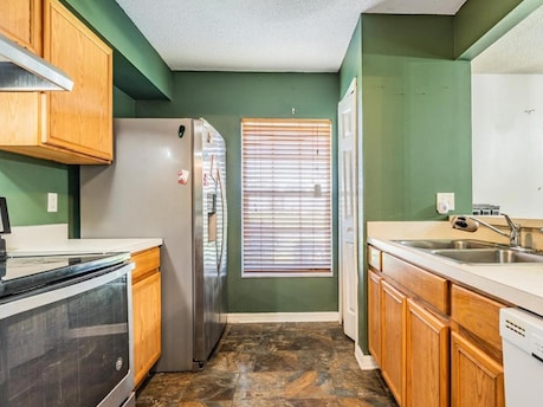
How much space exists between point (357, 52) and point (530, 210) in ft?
6.97

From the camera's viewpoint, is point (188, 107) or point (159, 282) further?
point (188, 107)

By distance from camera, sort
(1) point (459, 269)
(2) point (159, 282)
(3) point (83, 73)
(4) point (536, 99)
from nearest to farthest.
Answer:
(1) point (459, 269) < (3) point (83, 73) < (2) point (159, 282) < (4) point (536, 99)

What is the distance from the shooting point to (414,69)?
234cm

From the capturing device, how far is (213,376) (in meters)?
2.24

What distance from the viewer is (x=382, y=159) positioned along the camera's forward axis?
232cm

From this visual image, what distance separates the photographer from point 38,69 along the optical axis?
1.34 metres

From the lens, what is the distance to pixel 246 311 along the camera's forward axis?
3317 millimetres

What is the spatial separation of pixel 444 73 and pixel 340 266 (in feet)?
6.05

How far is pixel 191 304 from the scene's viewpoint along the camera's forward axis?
2324 millimetres

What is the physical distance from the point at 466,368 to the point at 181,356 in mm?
1835

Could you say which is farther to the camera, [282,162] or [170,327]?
[282,162]

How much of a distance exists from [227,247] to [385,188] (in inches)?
66.0

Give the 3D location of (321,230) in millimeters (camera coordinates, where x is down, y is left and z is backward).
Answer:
(266, -500, -3329)

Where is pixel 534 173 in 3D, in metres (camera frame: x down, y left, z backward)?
(-0.27, -2.39, -2.92)

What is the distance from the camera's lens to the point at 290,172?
11.0 feet

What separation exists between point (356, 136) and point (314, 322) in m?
1.81

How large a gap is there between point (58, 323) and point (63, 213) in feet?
4.46

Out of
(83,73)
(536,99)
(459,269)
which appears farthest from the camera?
(536,99)

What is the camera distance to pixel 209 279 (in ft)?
8.36

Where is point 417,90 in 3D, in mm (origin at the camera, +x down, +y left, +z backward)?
(-785, -1020, -2325)

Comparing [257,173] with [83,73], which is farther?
[257,173]

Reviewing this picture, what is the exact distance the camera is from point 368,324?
230cm
